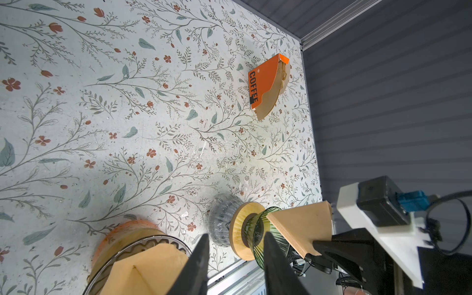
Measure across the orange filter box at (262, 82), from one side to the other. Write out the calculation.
Actual span ≈ 12.1 cm
Edges: (248, 73), (281, 94)
Apparent span = sqrt((281 - 248)^2 + (94 - 73)^2) = 39 px
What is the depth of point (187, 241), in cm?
35.3
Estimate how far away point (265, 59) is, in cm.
59.0
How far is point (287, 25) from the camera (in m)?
0.72
